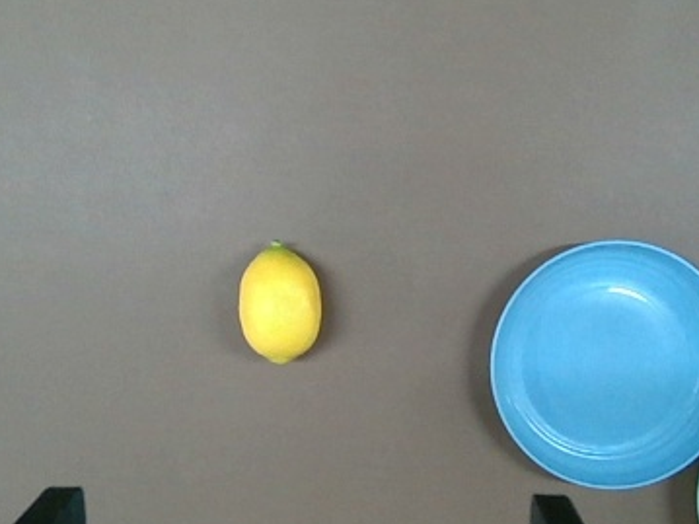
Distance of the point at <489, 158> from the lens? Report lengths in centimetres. Close to 61.2 cm.
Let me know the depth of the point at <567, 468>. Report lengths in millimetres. Looks like 607 mm.
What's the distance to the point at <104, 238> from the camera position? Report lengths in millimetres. I'd estimate 620 mm.
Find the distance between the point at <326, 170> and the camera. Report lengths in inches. 24.2 in or so.
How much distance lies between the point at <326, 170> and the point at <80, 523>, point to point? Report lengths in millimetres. That's roughly 482 mm.
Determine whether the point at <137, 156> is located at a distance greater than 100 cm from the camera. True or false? false
